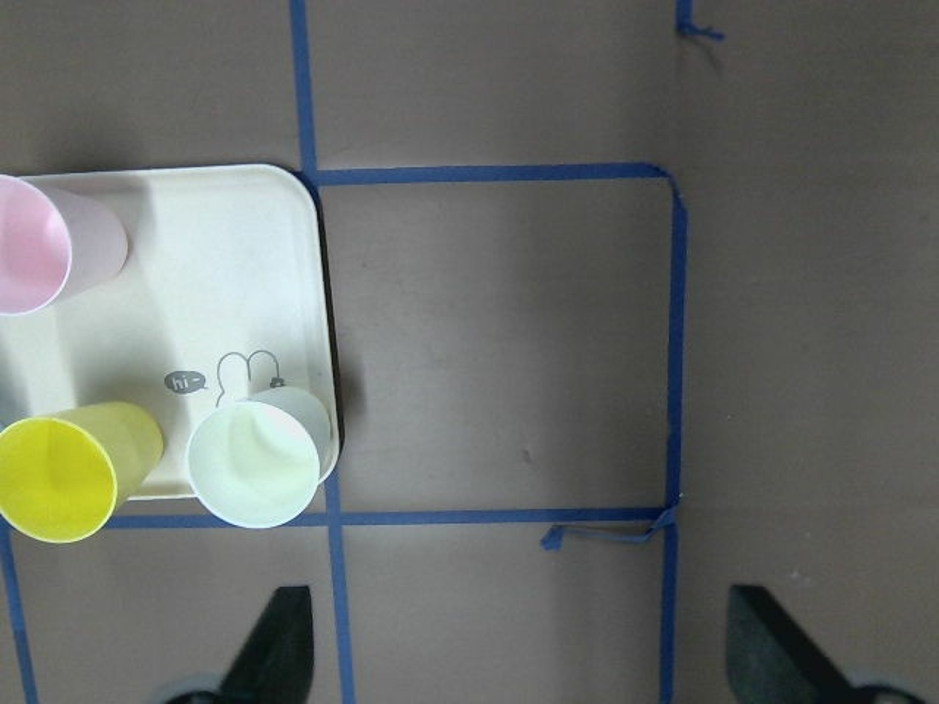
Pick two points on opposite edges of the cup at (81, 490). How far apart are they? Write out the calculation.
Real span ≈ 7.9 cm
Edges: (81, 407), (81, 539)
Span in pixels = 539 - 407 = 132 px
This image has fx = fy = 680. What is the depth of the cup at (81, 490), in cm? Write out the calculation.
Distance = focal length * real span / span in pixels = 680 * 7.9 / 132 = 40.7 cm
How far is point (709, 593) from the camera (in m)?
0.496
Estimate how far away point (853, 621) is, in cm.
49.9
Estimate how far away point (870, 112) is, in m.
0.432
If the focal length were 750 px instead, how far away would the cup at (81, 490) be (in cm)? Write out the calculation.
Distance = focal length * real span / span in pixels = 750 * 7.9 / 132 = 44.9 cm
